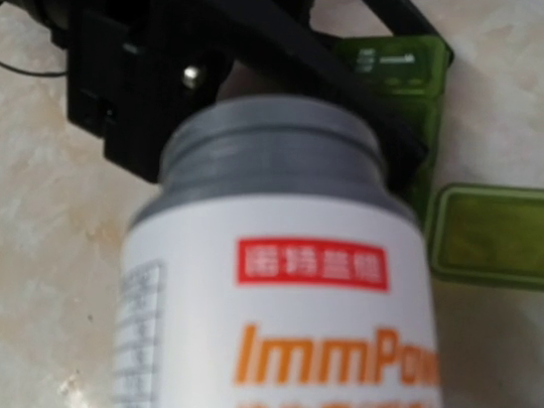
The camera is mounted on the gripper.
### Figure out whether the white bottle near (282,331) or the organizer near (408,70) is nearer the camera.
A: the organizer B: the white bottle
B

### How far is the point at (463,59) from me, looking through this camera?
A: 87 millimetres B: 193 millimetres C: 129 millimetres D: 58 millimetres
B

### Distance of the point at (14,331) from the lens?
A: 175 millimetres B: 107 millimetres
A

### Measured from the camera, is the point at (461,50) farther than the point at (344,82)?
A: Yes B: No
A

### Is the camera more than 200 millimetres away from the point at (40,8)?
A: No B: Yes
A

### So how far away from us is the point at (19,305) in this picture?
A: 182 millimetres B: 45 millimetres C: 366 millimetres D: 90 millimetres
A

